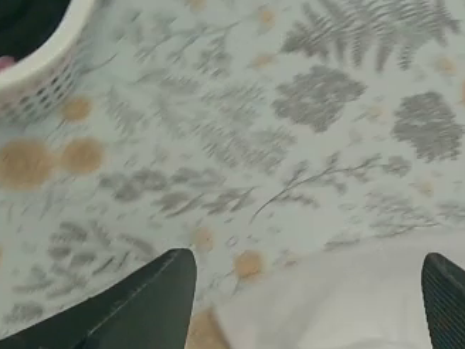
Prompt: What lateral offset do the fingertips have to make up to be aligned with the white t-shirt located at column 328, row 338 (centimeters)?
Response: 1.3 centimeters right

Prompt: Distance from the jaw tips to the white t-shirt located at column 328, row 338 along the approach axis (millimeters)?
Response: 84 millimeters

